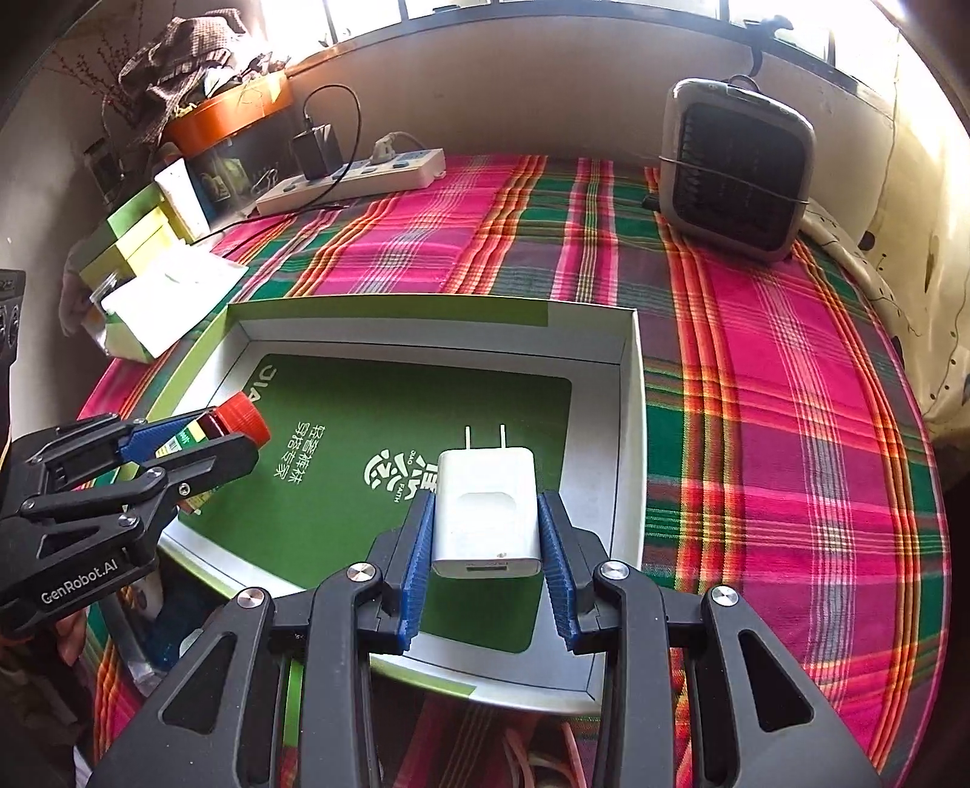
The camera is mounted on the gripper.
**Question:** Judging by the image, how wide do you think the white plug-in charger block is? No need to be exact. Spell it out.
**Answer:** thirty-one millimetres

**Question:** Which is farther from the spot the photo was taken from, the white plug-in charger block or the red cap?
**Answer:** the red cap

